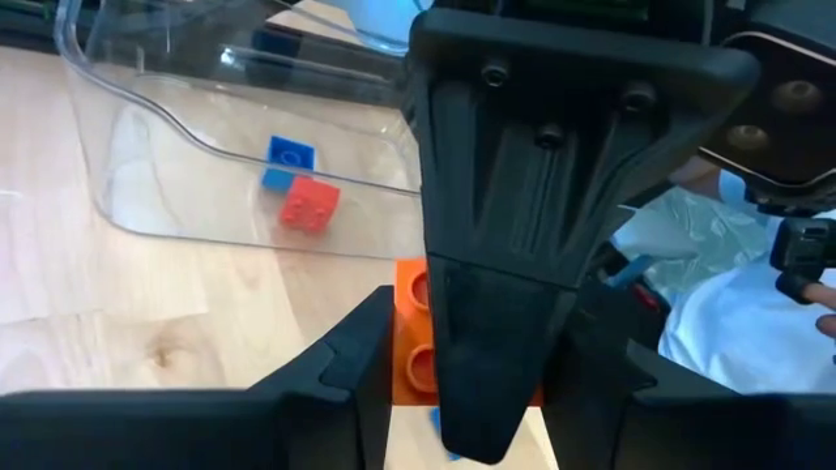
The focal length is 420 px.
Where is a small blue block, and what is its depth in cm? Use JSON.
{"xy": [291, 154], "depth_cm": 33.0}
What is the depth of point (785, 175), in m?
0.126
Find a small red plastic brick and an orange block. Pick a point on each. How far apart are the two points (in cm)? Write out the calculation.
Small red plastic brick: at (308, 208), depth ≈ 29.6 cm
Orange block: at (413, 351), depth ≈ 8.8 cm
Difference across the image ≈ 8.9 cm
Depth difference = 29.6 − 8.8 = 20.8 cm
Straight-line distance = √(difference across the image² + depth difference²) = √(8.9² + 20.8²) = 22.6 cm
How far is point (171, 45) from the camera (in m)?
0.325
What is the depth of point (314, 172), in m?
0.321
